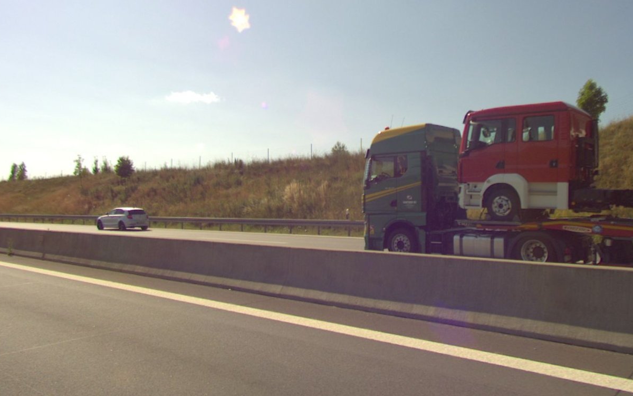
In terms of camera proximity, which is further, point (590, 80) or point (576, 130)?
point (590, 80)

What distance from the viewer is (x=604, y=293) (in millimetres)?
5344

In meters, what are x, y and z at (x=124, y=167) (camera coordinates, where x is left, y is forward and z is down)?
(19.52, 53.73, -2.99)

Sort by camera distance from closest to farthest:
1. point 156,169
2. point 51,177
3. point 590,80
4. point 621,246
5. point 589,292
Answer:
point 589,292 → point 621,246 → point 590,80 → point 156,169 → point 51,177

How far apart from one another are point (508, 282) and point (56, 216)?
56826 millimetres

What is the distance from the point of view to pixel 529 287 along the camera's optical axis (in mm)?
5825

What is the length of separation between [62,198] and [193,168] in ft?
60.3

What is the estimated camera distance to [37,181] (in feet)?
249

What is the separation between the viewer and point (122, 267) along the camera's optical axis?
37.7 feet

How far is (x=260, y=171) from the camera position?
146ft

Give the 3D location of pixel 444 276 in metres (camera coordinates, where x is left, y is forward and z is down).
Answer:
(-1.58, 6.46, 0.94)

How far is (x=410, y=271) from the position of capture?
22.5ft

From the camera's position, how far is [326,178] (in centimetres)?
3649

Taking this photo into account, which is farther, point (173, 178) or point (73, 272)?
point (173, 178)

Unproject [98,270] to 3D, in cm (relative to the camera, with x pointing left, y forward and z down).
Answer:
(484, 1178, 156)

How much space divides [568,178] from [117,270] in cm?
1007

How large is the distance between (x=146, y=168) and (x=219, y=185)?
57.7 feet

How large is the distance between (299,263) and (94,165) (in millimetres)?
69331

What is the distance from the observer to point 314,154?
4239cm

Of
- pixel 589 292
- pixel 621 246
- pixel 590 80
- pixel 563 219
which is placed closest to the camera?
pixel 589 292

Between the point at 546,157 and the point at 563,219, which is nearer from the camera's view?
the point at 546,157

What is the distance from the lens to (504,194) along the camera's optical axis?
13.1 metres

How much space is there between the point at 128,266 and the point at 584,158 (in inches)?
397
